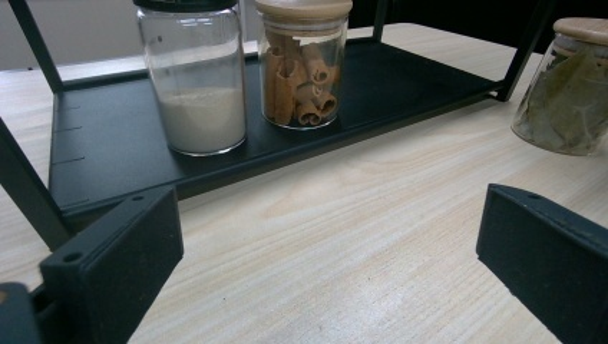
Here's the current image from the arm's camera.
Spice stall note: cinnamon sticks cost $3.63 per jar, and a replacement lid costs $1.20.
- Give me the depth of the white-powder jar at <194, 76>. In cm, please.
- 18cm
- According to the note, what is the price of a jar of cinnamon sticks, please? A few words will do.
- $3.63 per jar
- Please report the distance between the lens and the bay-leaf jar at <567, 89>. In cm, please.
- 23cm
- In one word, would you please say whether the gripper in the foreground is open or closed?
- Open
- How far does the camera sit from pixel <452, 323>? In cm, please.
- 13cm
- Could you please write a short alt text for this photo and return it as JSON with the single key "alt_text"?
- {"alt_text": "Glass jars of white powder and cinnamon sticks on a black shelf, with a jar of dried leaves on the wooden table to the right and two dark gripper fingers in front"}
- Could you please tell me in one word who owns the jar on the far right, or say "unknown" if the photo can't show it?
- Unknown
